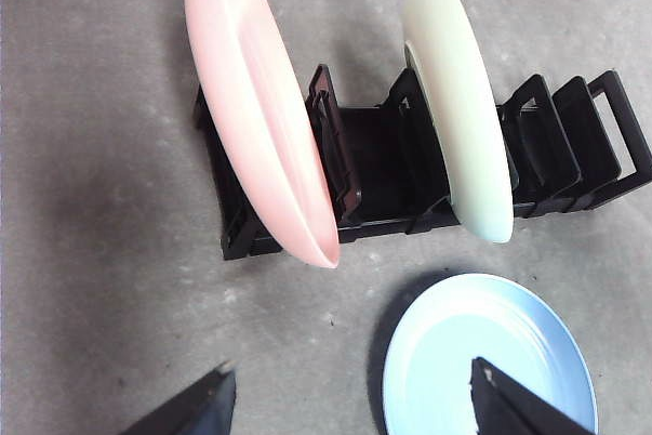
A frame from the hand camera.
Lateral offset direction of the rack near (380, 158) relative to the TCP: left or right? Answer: right
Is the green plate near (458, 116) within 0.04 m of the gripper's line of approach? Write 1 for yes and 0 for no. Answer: 0
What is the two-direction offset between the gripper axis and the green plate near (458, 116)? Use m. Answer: right: 0.060 m, then up: 0.047 m
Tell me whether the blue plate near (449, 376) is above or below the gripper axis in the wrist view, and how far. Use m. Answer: down: 0.157 m
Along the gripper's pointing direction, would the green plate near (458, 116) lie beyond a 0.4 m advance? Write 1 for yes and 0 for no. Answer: 0
